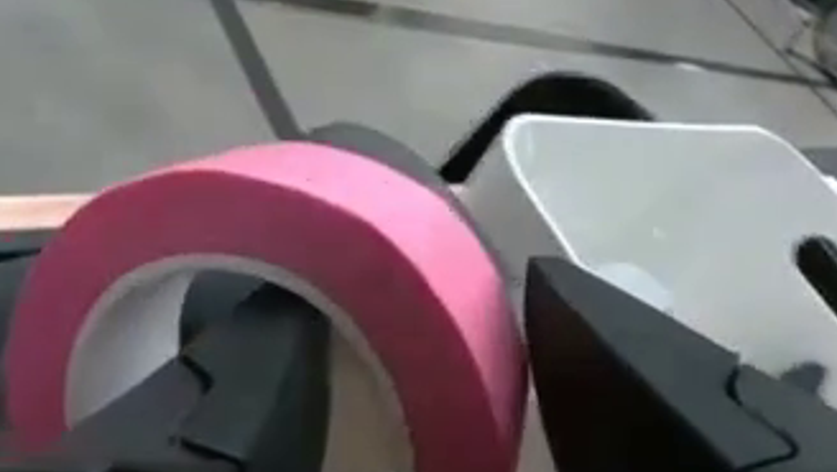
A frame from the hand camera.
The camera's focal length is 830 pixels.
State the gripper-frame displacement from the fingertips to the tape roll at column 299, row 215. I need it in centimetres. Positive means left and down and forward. (+1.5, -2.1, -1.9)
